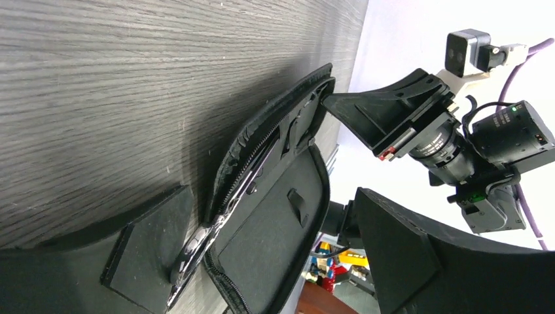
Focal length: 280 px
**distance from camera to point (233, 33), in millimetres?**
157

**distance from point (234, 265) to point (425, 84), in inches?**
10.2

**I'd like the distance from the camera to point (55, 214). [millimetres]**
88

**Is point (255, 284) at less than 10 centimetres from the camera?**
No

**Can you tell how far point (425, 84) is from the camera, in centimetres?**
29.5

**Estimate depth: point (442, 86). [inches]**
11.2

